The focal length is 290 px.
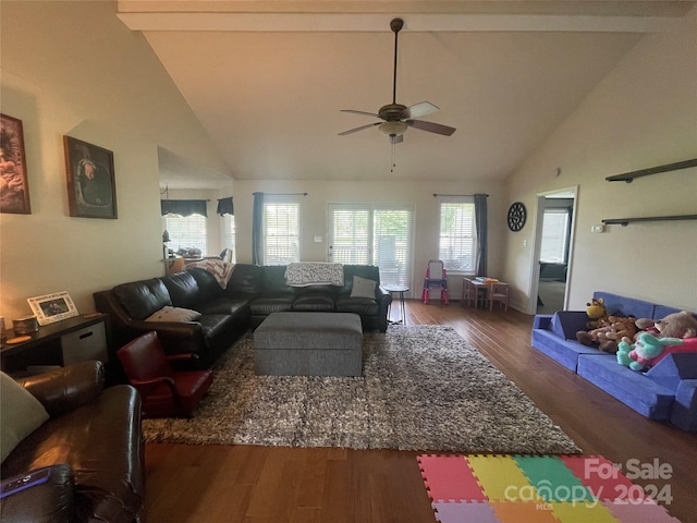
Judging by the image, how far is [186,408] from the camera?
2.13 meters

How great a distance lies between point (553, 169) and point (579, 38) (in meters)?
1.87

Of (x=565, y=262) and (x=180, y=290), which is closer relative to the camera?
(x=180, y=290)

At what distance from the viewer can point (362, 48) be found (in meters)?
3.34

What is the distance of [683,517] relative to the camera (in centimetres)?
150

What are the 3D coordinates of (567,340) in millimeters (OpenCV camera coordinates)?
(2563, 922, 3346)

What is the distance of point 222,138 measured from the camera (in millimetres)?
4840

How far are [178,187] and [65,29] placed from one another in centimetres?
576

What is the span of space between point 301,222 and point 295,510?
17.1 feet

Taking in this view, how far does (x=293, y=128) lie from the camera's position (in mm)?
4578

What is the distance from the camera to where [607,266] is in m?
3.62

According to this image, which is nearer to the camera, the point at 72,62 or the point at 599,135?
the point at 72,62

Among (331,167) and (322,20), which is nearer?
(322,20)

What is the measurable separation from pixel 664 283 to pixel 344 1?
427 centimetres

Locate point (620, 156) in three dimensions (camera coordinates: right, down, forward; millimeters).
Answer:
(3277, -1267, 3455)

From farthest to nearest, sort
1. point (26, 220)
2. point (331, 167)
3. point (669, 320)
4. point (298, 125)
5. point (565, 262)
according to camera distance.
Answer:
point (565, 262), point (331, 167), point (298, 125), point (669, 320), point (26, 220)

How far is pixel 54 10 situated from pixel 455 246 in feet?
20.8

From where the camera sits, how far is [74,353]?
6.98ft

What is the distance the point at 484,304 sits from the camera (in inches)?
227

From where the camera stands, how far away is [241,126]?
455 cm

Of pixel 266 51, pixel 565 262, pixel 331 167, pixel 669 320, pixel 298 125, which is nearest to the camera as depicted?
pixel 669 320

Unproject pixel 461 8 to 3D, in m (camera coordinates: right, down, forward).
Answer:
(1.09, -2.45, 2.78)

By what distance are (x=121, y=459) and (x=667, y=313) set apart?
443 centimetres
